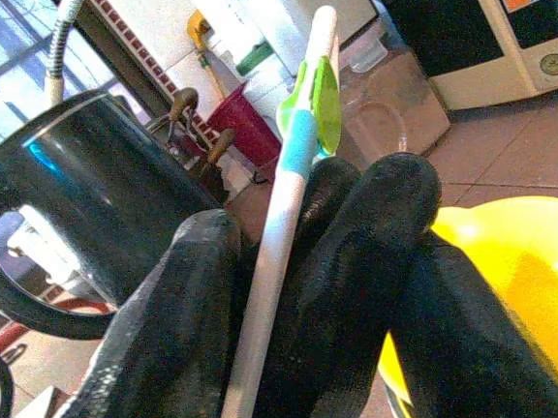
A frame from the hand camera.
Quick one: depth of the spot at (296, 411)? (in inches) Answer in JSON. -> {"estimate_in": 2.6}
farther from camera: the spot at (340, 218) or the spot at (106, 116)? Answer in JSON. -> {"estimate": "spot at (106, 116)"}
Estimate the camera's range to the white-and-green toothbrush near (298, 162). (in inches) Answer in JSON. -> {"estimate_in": 3.4}
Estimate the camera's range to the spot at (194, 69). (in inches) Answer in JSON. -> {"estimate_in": 28.0}
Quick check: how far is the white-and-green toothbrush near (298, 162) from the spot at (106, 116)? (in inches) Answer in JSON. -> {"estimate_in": 12.5}
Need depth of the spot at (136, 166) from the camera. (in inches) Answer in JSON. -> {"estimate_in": 13.9}
